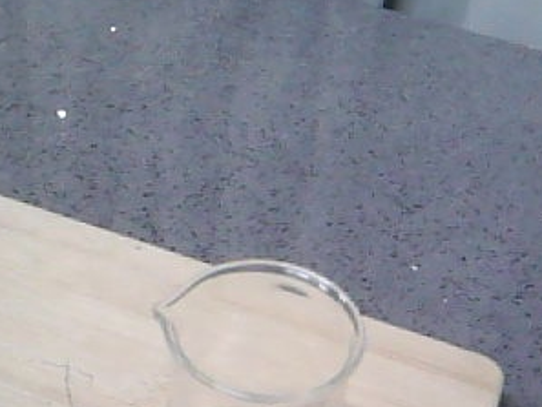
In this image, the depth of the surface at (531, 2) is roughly 575mm.
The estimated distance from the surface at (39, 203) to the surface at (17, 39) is 153mm.
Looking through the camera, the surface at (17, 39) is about 497mm away.
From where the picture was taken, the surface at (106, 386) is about 278mm away.
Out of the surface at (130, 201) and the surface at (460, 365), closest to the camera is the surface at (460, 365).
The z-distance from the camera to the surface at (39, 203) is 379mm.
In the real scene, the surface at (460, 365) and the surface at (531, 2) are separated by 348mm, point to point.
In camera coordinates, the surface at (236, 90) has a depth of 480mm.
